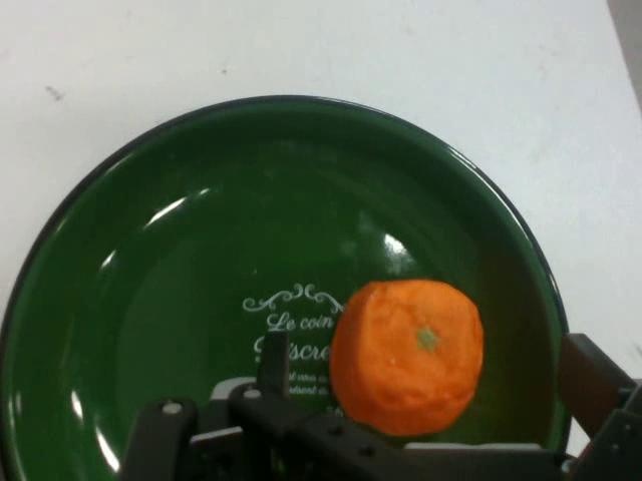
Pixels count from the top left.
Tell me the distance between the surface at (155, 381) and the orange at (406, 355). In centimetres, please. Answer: Approx. 11.1 centimetres.
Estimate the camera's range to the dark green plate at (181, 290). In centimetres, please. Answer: Approx. 27.4 centimetres.
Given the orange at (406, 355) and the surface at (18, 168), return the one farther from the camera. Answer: The surface at (18, 168).
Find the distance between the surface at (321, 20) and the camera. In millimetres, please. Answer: Approx. 327 millimetres.
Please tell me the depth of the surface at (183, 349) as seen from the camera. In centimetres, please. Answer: Approx. 26.6 centimetres.
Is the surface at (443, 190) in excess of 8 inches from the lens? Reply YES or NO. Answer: YES.
